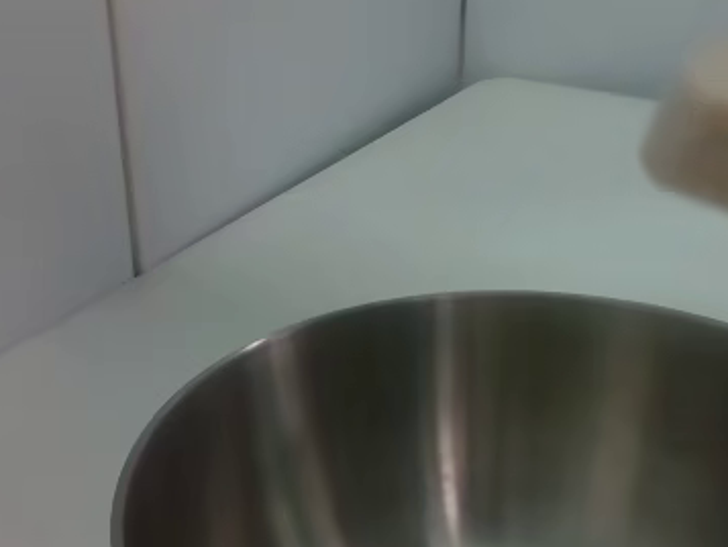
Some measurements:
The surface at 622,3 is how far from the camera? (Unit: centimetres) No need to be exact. Its depth is about 87 centimetres.
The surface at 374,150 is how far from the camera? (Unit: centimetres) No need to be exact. Its depth is about 78 centimetres.
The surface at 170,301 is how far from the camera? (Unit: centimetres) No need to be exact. Its depth is about 59 centimetres.
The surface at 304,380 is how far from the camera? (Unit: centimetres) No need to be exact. Its depth is about 38 centimetres.
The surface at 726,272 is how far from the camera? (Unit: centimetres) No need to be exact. Its depth is about 62 centimetres.
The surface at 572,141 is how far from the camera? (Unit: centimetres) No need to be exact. Its depth is about 79 centimetres.
